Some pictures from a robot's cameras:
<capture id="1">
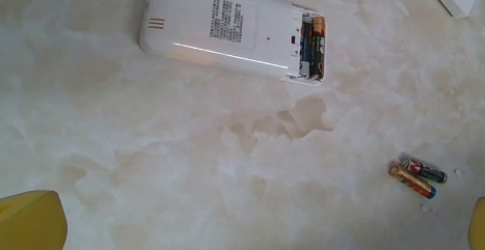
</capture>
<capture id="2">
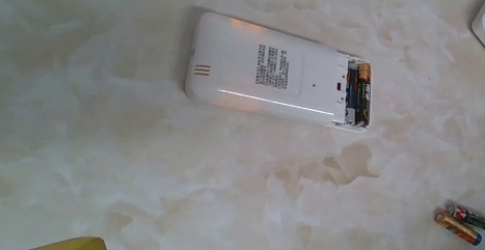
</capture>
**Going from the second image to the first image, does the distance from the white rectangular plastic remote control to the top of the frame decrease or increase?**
decrease

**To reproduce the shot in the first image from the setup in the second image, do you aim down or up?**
down

